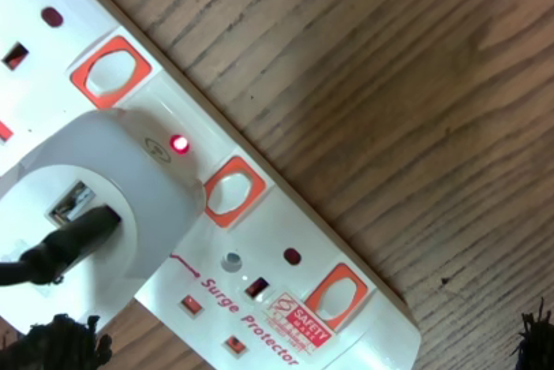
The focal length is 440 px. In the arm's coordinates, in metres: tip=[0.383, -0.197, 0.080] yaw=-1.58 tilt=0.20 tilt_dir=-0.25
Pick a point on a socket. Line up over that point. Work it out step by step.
Socket: pixel (302, 286)
Where the gripper would land: (302, 237)
Gap right in the picture: about 0.000 m
Gap up in the picture: about -0.018 m
Picture right, in the arm's axes = (cos(yaw), sin(yaw)) = (cos(-1.58), sin(-1.58)) = (-0.009, -1.000)
Picture up, in the arm's axes = (-sin(yaw), cos(yaw)) = (1.000, -0.009)
Move = gap right * picture right + gap up * picture up = 0.000 * (-0.009, -1.000) + (-0.018) * (1.000, -0.009) = (-0.018, 0.000) m
Target = tip + move = (0.383, -0.197) + (-0.018, 0.000) = (0.365, -0.197) m
Distance to move = sqrt((-0.018)^2 + 0.000^2) = 0.018 m
Lined up before the move (within 0.02 m)? 0.018 < 0.02, so yes
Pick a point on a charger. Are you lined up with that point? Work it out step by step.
Charger: pixel (68, 234)
Where the gripper would land: (302, 237)
Gap right in the picture: about -0.054 m
Gap up in the picture: about 0.022 m
Picture right, in the arm's axes = (cos(yaw), sin(yaw)) = (cos(-1.58), sin(-1.58)) = (-0.009, -1.000)
Picture up, in the arm's axes = (-sin(yaw), cos(yaw)) = (1.000, -0.009)
Move = gap right * picture right + gap up * picture up = -0.054 * (-0.009, -1.000) + 0.022 * (1.000, -0.009) = (0.022, 0.054) m
Target = tip + move = (0.383, -0.197) + (0.022, 0.054) = (0.405, -0.143) m
Distance to move = sqrt(0.022^2 + 0.054^2) = 0.058 m
Lined up (within 0.02 m)? 0.058 >= 0.02, so no
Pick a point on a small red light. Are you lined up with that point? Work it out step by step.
Small red light: pixel (179, 145)
Where the gripper would land: (302, 237)
Gap right in the picture: about -0.041 m
Gap up in the picture: about 0.034 m
Picture right, in the arm's axes = (cos(yaw), sin(yaw)) = (cos(-1.58), sin(-1.58)) = (-0.009, -1.000)
Picture up, in the arm's axes = (-sin(yaw), cos(yaw)) = (1.000, -0.009)
Move = gap right * picture right + gap up * picture up = -0.041 * (-0.009, -1.000) + 0.034 * (1.000, -0.009) = (0.034, 0.041) m
Target = tip + move = (0.383, -0.197) + (0.034, 0.041) = (0.417, -0.156) m
Distance to move = sqrt(0.034^2 + 0.041^2) = 0.053 m
Lined up (within 0.02 m)? 0.053 >= 0.02, so no
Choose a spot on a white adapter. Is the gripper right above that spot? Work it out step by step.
White adapter: pixel (40, 205)
Where the gripper would land: (302, 237)
Gap right in the picture: about -0.070 m
Gap up in the picture: about 0.022 m
Picture right, in the arm's axes = (cos(yaw), sin(yaw)) = (cos(-1.58), sin(-1.58)) = (-0.009, -1.000)
Picture up, in the arm's axes = (-sin(yaw), cos(yaw)) = (1.000, -0.009)
Move = gap right * picture right + gap up * picture up = -0.070 * (-0.009, -1.000) + 0.022 * (1.000, -0.009) = (0.023, 0.070) m
Target = tip + move = (0.383, -0.197) + (0.023, 0.070) = (0.406, -0.127) m
Distance to move = sqrt(0.023^2 + 0.070^2) = 0.074 m
Lined up (within 0.02 m)? 0.074 >= 0.02, so no
